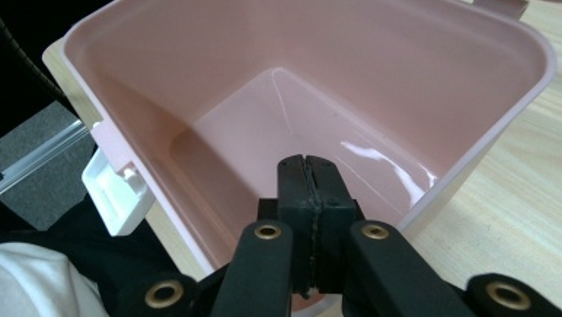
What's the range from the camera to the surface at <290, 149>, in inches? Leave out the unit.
11
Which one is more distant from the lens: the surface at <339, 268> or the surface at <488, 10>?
surface at <488, 10>
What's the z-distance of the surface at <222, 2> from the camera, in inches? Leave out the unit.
10
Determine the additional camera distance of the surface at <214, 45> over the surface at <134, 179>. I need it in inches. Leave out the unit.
5
